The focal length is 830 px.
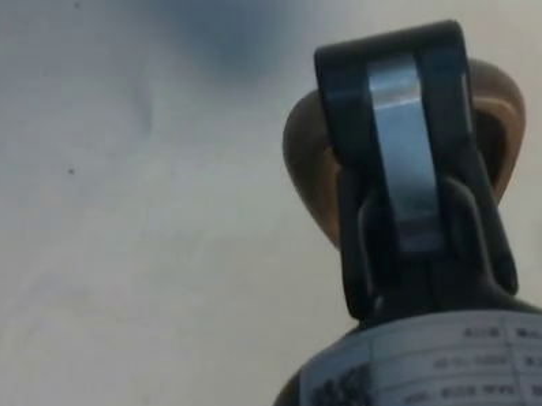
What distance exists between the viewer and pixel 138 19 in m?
0.330

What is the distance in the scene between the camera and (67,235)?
0.419 m

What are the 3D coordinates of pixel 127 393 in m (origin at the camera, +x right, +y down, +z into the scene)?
(-0.094, 0.124, 0.545)

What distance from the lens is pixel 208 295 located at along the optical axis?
48.0 cm

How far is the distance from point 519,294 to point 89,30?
341 millimetres

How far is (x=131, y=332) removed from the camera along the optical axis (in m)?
0.495

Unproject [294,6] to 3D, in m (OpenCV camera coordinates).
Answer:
(0.009, -0.080, 0.338)

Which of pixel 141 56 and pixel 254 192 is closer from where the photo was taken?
pixel 141 56

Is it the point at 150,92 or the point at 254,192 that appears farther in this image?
the point at 254,192

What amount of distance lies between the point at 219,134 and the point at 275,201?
0.059 m

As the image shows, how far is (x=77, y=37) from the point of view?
331mm

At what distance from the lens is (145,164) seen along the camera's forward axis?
0.391 metres

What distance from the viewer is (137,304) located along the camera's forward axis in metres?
0.473

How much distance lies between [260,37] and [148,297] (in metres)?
0.186

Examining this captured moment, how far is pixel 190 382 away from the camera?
0.549 metres

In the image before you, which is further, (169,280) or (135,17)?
(169,280)

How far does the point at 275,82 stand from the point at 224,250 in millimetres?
119

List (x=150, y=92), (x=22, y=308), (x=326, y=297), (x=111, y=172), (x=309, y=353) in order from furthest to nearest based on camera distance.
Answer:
(x=309, y=353), (x=326, y=297), (x=22, y=308), (x=111, y=172), (x=150, y=92)

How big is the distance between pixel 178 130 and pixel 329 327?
0.205 metres

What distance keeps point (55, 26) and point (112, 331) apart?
0.219 metres

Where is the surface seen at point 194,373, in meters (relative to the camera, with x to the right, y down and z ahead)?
(-0.050, 0.111, 0.543)

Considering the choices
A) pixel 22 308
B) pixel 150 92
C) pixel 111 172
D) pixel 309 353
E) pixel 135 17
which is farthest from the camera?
pixel 309 353

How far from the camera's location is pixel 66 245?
1.392 feet
